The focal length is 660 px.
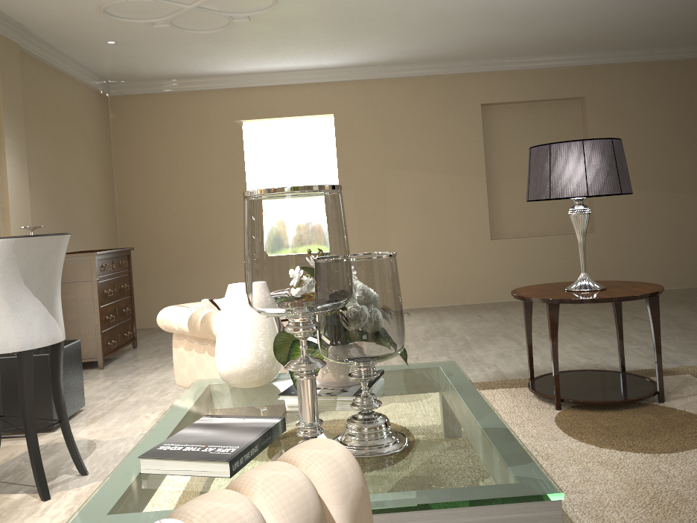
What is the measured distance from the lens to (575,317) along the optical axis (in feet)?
17.5

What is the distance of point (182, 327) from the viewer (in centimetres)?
306

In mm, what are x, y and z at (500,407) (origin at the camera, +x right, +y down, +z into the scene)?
(687, 658, 3026)

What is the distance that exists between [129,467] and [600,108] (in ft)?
19.9

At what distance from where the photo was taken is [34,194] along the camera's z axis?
4.66 metres

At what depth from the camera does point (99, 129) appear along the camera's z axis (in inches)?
237

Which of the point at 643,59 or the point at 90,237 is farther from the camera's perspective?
the point at 643,59

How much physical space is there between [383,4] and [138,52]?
6.89 feet

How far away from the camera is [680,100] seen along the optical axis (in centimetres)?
638

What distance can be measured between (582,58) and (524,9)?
184 cm

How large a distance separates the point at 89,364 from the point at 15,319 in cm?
261

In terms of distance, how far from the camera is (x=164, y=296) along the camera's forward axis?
643 centimetres

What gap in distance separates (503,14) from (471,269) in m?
2.51

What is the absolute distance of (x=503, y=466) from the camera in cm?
563

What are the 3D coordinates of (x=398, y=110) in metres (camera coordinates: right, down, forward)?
(0.49, -1.47, 6.34)

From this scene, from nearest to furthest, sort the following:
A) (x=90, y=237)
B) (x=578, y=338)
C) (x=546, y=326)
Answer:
(x=578, y=338) < (x=546, y=326) < (x=90, y=237)

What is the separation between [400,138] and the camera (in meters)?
6.36

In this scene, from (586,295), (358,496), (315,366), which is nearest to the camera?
(358,496)

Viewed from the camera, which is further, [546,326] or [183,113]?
[183,113]

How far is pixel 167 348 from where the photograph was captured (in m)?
5.25

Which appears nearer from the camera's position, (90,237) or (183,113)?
(90,237)

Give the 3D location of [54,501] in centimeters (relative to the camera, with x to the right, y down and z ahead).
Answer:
(-103, 84, 237)

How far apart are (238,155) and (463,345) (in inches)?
120
